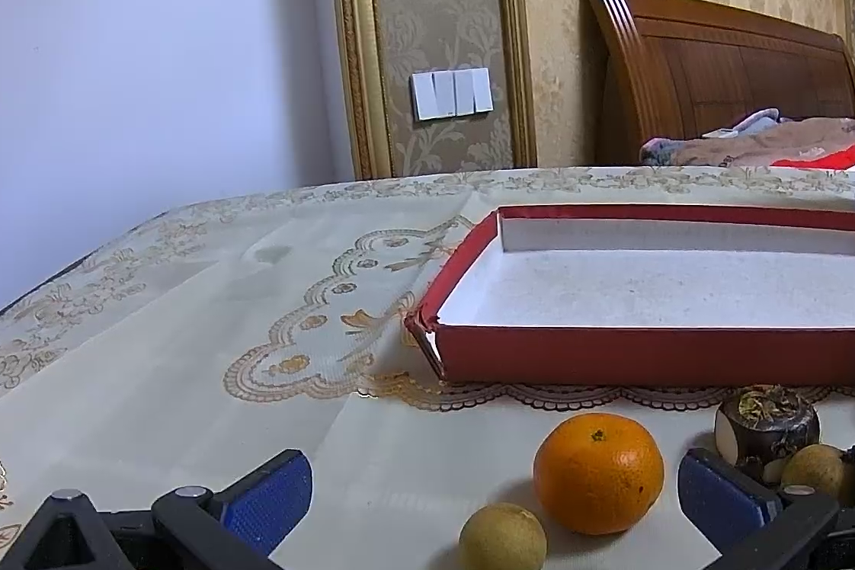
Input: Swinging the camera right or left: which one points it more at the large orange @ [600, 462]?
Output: Right.
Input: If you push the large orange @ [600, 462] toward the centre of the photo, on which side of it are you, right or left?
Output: Right.
